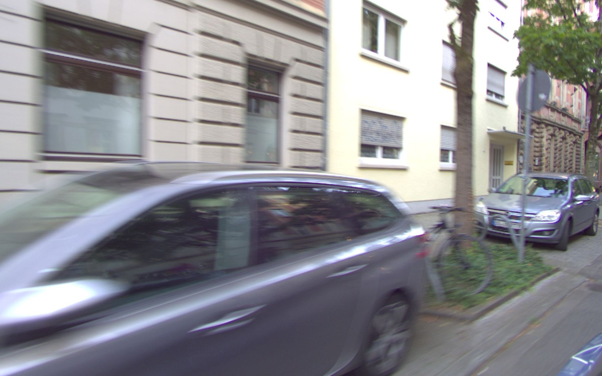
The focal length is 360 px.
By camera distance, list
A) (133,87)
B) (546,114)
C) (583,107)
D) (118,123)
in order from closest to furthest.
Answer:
(118,123) < (133,87) < (546,114) < (583,107)

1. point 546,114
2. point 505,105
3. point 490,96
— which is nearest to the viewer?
point 490,96

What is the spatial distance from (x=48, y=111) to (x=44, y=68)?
0.77 metres

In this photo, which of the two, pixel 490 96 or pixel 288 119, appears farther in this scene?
pixel 490 96

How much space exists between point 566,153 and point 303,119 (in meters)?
22.0

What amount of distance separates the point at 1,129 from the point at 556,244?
9.65 meters

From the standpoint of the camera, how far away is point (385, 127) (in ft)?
33.7

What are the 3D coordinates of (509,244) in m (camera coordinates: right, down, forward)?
(4.13, 1.08, 7.29)

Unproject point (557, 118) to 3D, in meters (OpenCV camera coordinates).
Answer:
(14.35, -3.75, 20.49)

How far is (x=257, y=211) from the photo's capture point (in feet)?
11.0

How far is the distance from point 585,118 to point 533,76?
26.5m

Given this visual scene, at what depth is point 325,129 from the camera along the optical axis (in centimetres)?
842

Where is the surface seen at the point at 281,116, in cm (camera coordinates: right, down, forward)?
(-42, -148, 773)

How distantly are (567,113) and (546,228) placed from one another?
20.1 m

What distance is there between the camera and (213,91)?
636 centimetres

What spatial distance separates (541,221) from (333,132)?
15.0 ft

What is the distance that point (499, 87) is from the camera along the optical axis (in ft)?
51.2

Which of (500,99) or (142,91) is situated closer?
(142,91)

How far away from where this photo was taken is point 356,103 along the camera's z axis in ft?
30.4

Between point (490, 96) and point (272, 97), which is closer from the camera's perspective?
point (272, 97)

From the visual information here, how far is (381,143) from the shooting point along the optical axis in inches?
402

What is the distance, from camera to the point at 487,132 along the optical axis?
14703 mm

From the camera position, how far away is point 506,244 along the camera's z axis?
7.35 m
